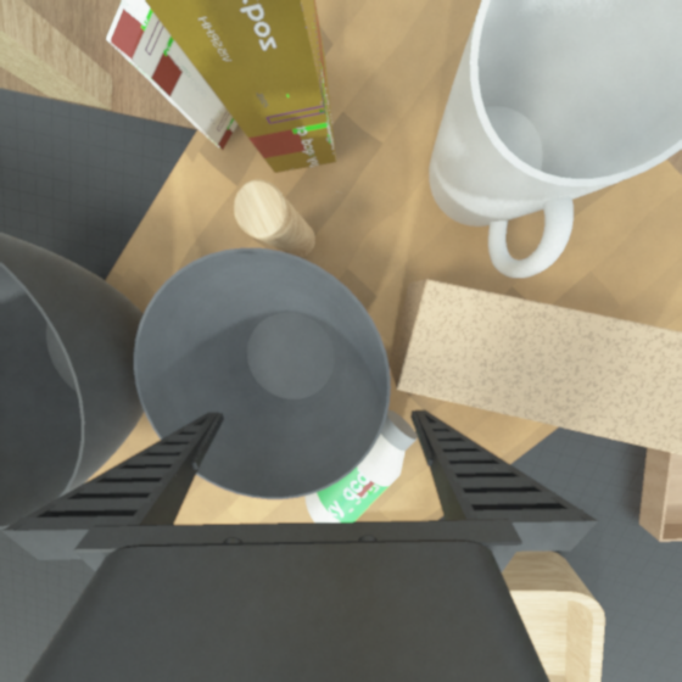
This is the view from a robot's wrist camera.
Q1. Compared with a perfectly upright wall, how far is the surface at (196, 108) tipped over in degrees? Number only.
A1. 0

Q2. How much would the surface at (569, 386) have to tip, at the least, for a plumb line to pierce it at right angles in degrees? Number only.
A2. 0

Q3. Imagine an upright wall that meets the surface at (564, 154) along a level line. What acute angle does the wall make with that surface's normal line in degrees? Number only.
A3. 84

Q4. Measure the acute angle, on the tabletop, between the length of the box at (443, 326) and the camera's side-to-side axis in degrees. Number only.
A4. 12

